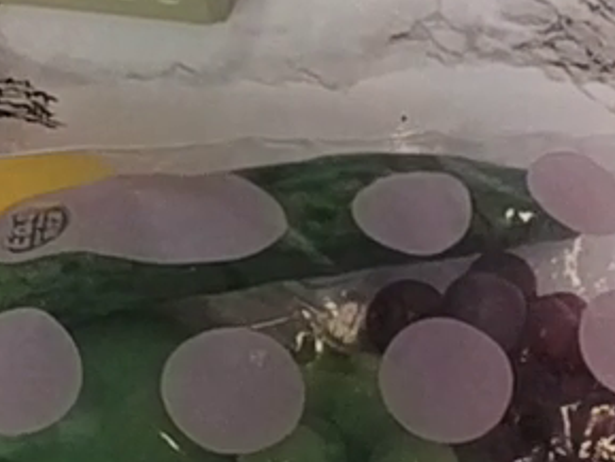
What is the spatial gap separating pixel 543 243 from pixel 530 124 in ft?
0.269

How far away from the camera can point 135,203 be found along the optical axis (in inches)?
6.04

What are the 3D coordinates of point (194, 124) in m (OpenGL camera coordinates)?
(-0.036, 0.034, -0.230)

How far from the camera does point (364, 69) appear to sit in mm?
231

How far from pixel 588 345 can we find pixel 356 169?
6.6 centimetres

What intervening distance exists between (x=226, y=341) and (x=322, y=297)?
0.022 metres

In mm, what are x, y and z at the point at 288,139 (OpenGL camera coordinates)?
(-6, 28, -227)

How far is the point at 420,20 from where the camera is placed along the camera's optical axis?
0.233 metres

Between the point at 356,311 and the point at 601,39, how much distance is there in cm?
14.8

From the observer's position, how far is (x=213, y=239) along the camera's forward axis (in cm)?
14.9

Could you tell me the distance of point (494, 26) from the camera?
0.762 ft

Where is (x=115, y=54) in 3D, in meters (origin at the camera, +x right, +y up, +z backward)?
(-0.064, 0.059, -0.236)

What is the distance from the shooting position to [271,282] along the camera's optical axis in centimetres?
14.5

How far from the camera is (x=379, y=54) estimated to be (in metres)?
0.232

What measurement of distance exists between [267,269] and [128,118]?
4.22 inches

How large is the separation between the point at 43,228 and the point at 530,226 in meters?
0.105

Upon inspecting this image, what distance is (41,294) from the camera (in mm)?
145

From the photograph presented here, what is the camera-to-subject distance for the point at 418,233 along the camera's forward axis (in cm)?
15.4
